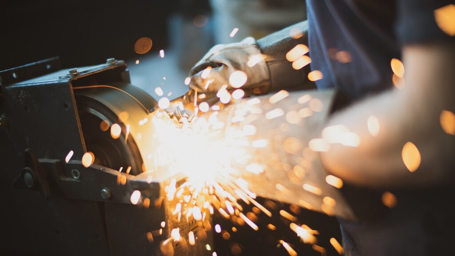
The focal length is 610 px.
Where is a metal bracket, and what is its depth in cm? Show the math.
Position in the image: (33, 176)
Edges: (25, 149), (44, 198)
Apparent size = √((44 - 25)² + (198 - 149)²) = 53 px
Actual size ≈ 8.3 cm
Depth = focal length × actual size / apparent size = 610 × 8.3 / 53 = 95.5 cm
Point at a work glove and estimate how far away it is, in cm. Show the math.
Position in the image: (228, 67)
Edges: (190, 81), (265, 61)
Apparent size = √((265 - 190)² + (81 - 61)²) = 78 px
Actual size ≈ 12.8 cm
Depth = focal length × actual size / apparent size = 610 × 12.8 / 78 = 100.1 cm
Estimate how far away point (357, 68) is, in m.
0.801
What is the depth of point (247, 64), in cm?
100.6
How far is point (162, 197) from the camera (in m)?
0.871
